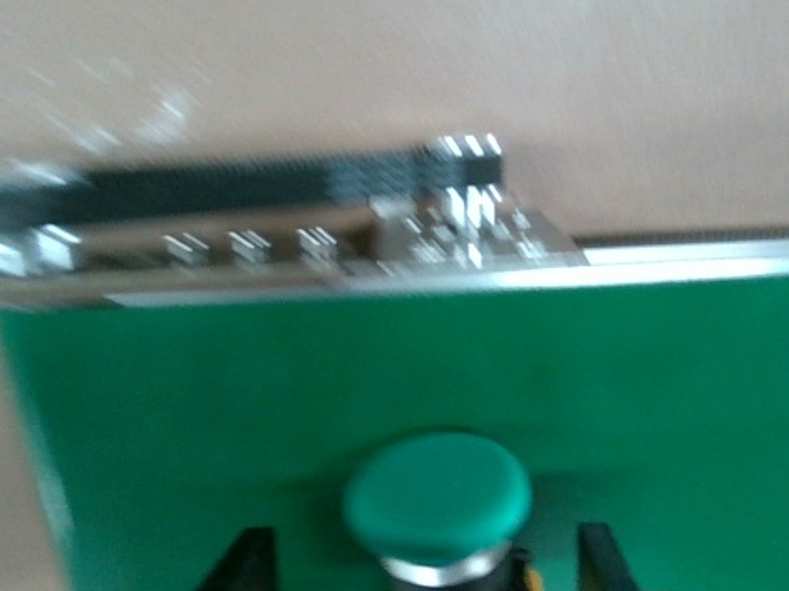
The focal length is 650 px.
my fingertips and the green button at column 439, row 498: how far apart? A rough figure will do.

roughly 2 centimeters

